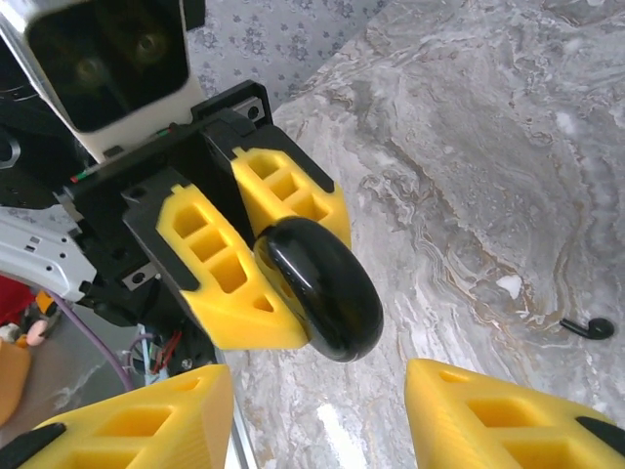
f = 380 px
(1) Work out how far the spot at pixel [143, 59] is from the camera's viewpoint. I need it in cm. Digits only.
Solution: 11.3
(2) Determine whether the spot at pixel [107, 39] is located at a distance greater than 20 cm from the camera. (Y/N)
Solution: N
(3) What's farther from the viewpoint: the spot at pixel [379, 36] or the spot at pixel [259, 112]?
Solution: spot at pixel [379, 36]
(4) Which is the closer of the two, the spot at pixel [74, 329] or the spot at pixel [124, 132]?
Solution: spot at pixel [124, 132]
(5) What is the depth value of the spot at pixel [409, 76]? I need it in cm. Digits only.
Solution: 54.1
